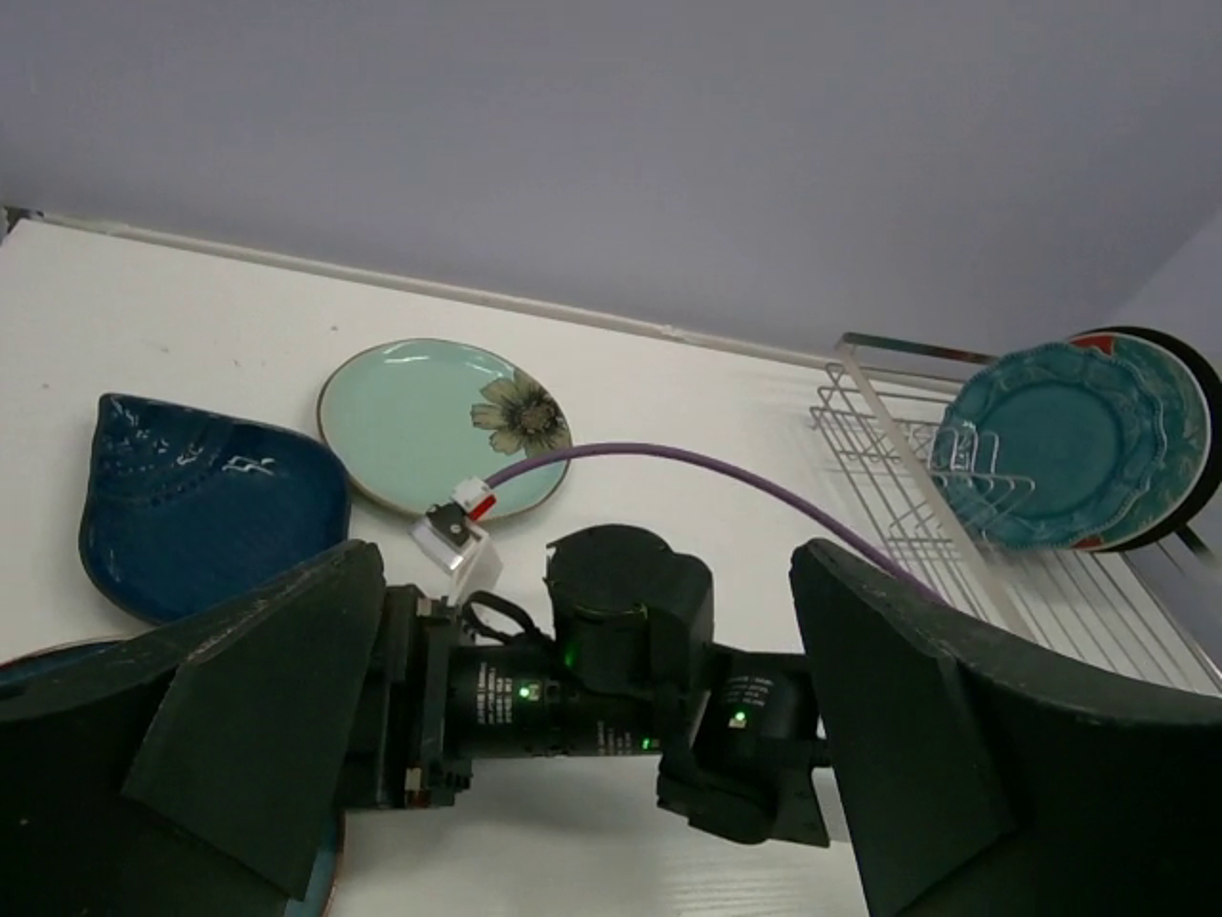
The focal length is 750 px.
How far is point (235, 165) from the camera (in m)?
0.629
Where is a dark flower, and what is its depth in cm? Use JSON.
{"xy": [524, 419], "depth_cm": 62.5}
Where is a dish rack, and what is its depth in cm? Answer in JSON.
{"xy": [1079, 602], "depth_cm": 74.2}
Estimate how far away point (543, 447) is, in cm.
61.3
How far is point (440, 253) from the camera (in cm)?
72.4
